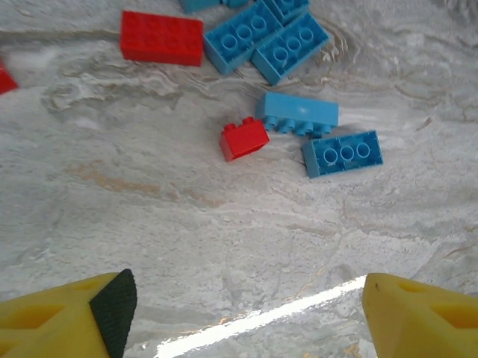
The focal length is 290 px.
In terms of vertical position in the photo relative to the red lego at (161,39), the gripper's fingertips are further down.
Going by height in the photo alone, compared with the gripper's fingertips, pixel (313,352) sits lower.
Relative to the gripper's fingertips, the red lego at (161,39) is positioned 2.7 in to the left, 2.9 in up and 7.3 in forward.
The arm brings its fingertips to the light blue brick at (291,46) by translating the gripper 1.5 in to the right, 2.6 in up and 8.4 in forward.
